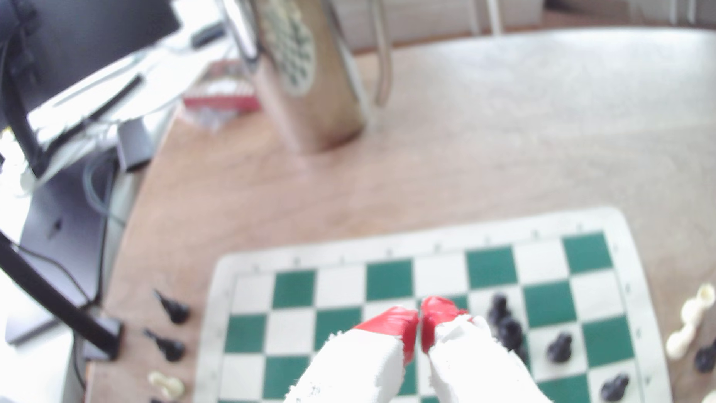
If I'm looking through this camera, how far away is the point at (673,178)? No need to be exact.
292 mm.
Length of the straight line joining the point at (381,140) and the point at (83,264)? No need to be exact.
309 mm.
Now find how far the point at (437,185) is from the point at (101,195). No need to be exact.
347 mm.
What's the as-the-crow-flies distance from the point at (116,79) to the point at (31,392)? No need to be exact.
448 mm.
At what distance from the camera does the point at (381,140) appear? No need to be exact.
382 mm.
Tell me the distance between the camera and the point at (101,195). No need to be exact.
439 mm.
